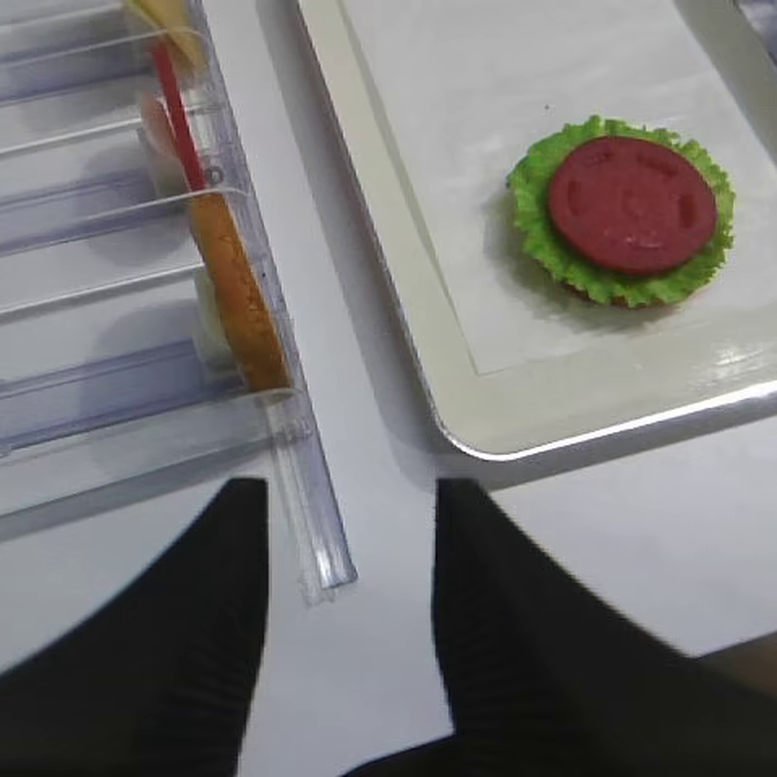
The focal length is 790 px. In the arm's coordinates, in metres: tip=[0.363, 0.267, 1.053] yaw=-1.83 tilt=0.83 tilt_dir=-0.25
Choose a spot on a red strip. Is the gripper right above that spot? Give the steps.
Red strip: pixel (162, 60)
Going straight down, the gripper lands at: (358, 668)
Error right in the image ~ -0.092 m
Error up in the image ~ 0.273 m
Image right, in the arm's axes = (cos(yaw), sin(yaw)) = (cos(-1.83), sin(-1.83)) = (-0.256, -0.967)
Image up, in the arm's axes = (-sin(yaw), cos(yaw)) = (0.967, -0.256)
Move = error right * image right + error up * image up = -0.092 * (-0.256, -0.967) + 0.273 * (0.967, -0.256) = (0.288, 0.019) m
Target = tip + move = (0.363, 0.267) + (0.288, 0.019) = (0.651, 0.286) m
Distance to move = sqrt(0.288**2 + 0.019**2) = 0.289 m
Lined up (within 0.02 m)? 0.289 >= 0.02, so no
